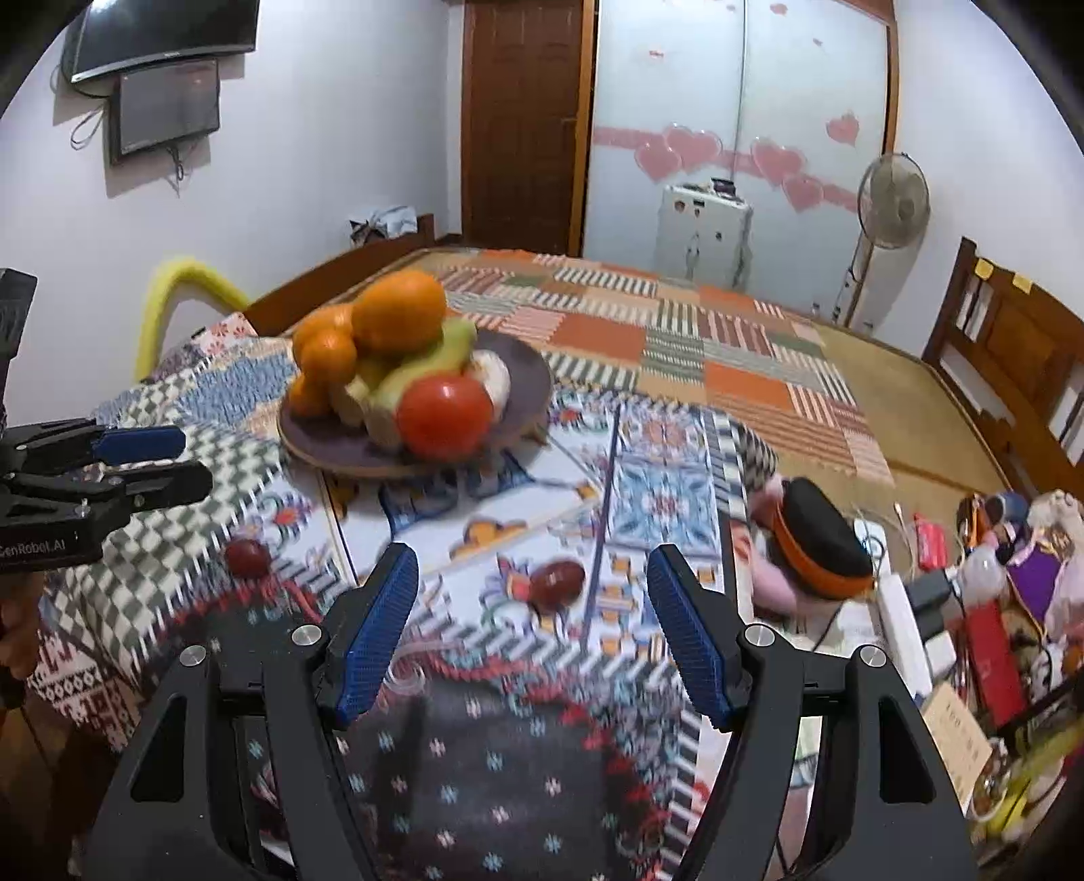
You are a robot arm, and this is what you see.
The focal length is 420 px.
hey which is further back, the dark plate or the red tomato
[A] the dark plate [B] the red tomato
A
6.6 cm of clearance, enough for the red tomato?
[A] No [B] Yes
B
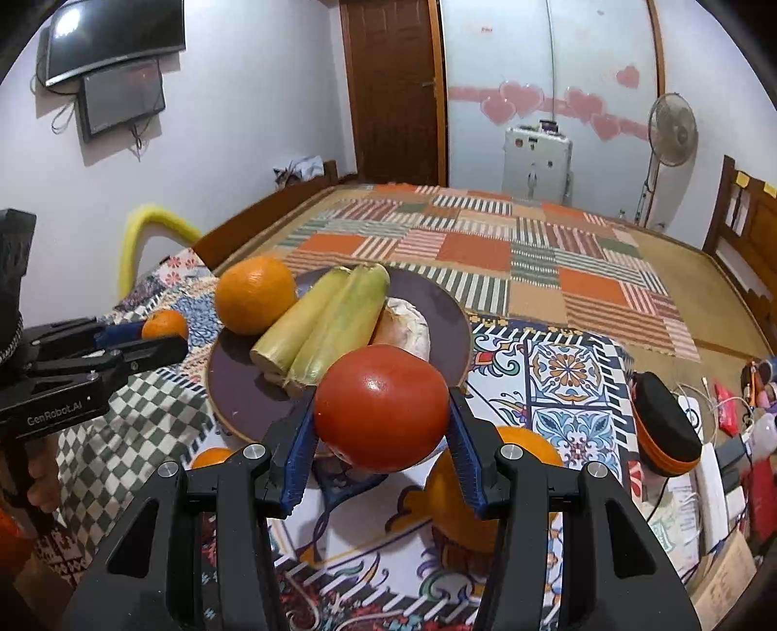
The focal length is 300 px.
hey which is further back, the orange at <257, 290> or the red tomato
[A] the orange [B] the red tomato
A
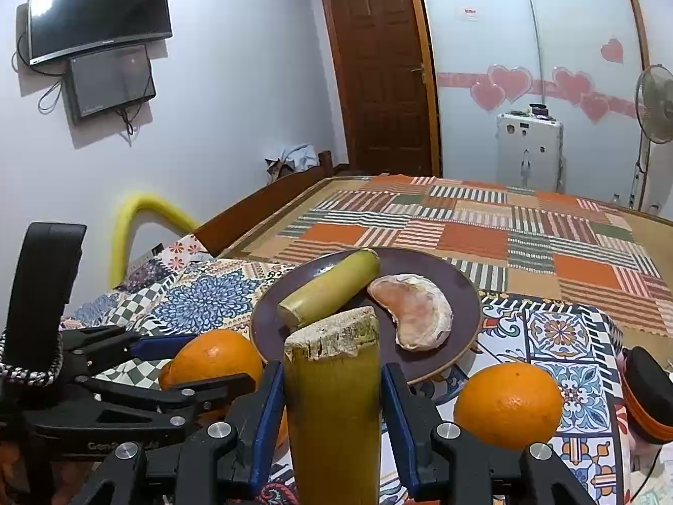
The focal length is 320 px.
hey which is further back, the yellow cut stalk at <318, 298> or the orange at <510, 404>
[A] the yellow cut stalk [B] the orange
A
